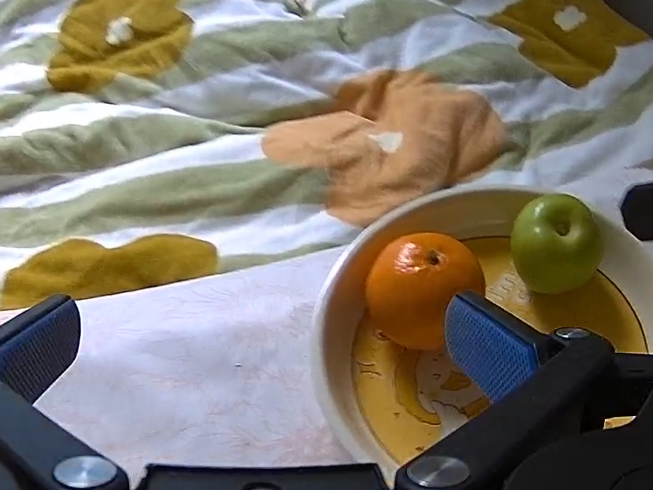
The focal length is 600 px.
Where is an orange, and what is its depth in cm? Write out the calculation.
Location: (420, 271)
Opposite edges: (385, 333), (455, 239)
Size in the image = sqrt((455 - 385)^2 + (333 - 239)^2) = 117 px
True size: about 5.8 cm
Distance = focal length * true size / size in the image = 600 * 5.8 / 117 = 29.7 cm
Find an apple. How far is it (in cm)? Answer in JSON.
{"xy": [558, 246], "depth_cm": 27.7}
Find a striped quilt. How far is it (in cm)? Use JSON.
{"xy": [229, 108], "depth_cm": 77.9}
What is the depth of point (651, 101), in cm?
60.4
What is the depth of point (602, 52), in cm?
70.7
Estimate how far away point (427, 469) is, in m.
0.062
